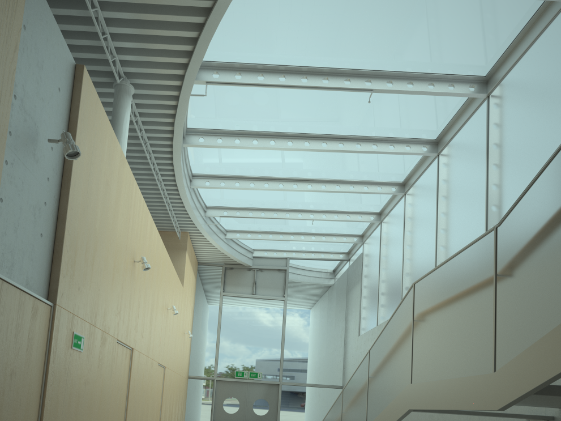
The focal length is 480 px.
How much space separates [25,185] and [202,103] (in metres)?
4.87

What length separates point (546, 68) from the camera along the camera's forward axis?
6.21 m

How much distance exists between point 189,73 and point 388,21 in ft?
8.05

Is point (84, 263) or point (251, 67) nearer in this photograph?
point (84, 263)

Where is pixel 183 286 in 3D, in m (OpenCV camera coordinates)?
(-2.36, 1.80, 11.72)

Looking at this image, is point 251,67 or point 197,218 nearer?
point 251,67

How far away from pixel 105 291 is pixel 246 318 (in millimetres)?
9715

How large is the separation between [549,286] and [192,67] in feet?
16.4

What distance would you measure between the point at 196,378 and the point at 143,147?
26.7ft

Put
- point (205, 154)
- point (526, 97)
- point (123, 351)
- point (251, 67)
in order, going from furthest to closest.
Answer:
point (205, 154), point (251, 67), point (526, 97), point (123, 351)

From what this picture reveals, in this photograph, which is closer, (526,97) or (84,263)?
(84,263)

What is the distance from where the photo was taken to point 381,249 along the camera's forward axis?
39.3ft

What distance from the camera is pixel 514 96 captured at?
6829mm

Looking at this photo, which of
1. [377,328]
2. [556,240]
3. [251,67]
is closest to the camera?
[556,240]

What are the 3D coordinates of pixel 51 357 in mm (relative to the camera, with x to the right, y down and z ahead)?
(-1811, 1116, 3629)

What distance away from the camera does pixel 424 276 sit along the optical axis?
4535 millimetres

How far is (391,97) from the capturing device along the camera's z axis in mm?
8040

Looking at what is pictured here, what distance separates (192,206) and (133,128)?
9.99 feet

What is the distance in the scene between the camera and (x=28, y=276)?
3475 mm

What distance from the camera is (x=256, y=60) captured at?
285 inches

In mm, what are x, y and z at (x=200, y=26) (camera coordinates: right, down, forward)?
(-872, -1900, 6014)

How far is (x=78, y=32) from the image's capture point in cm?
610

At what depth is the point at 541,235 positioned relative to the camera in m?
2.84
